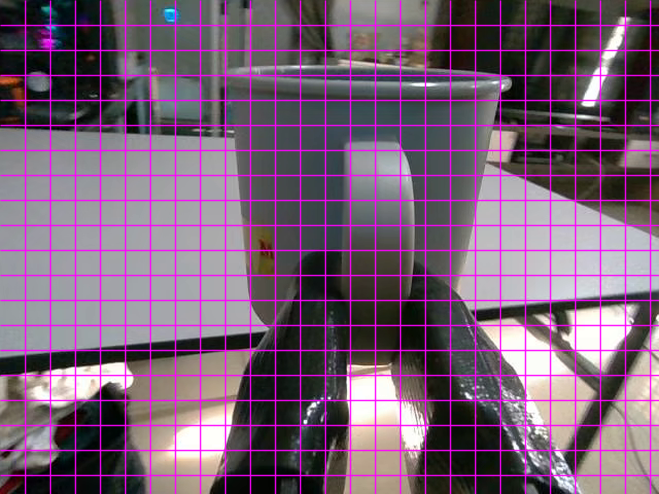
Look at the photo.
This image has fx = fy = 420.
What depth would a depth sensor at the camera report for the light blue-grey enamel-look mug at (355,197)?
Depth: 74 mm.
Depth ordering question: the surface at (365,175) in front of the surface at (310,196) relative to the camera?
Yep.
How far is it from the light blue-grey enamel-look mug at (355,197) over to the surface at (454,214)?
Around 56 mm.
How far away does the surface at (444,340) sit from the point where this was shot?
It's 64 mm away.
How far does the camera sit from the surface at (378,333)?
About 79 mm from the camera.
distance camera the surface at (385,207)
Depth: 73 mm.
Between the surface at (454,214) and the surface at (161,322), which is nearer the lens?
It looks like the surface at (454,214) is nearer.
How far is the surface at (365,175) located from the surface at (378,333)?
About 30 mm, straight-line.
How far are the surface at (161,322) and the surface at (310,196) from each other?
Estimated: 235 mm.
